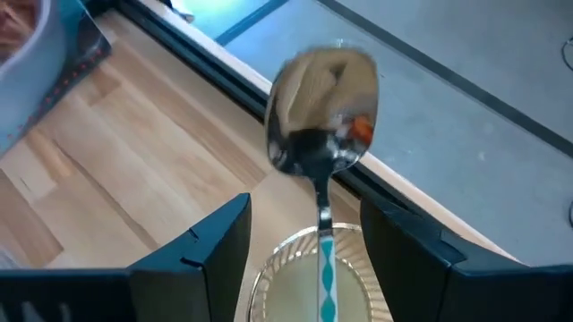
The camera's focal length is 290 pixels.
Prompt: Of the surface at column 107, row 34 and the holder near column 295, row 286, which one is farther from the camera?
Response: the surface at column 107, row 34

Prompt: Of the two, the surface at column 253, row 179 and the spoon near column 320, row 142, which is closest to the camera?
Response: the spoon near column 320, row 142

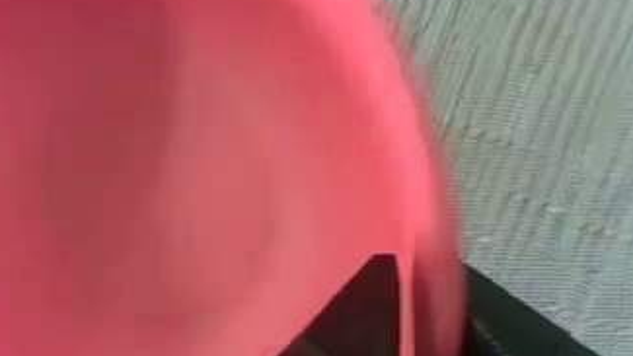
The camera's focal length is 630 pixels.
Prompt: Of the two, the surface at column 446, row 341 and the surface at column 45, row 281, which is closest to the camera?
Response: the surface at column 446, row 341

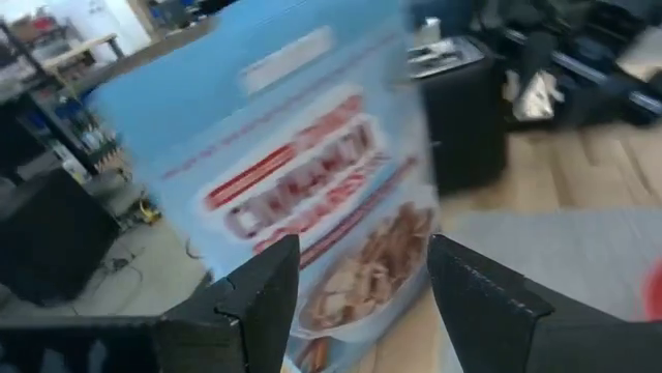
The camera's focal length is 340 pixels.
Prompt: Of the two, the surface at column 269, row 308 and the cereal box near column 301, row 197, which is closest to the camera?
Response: the surface at column 269, row 308

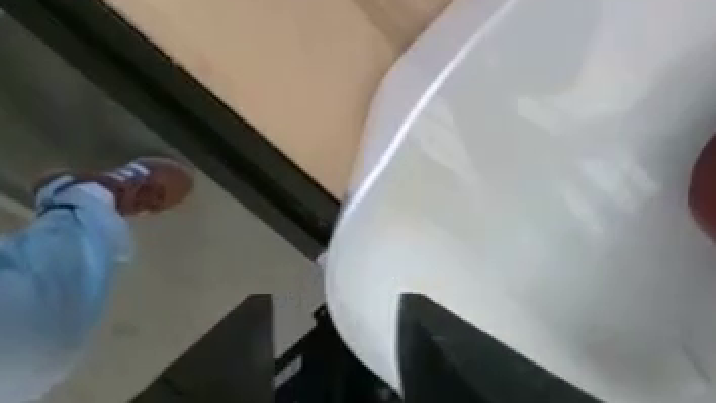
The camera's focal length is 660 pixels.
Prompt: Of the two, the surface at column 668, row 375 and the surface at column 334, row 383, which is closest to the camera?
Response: the surface at column 668, row 375

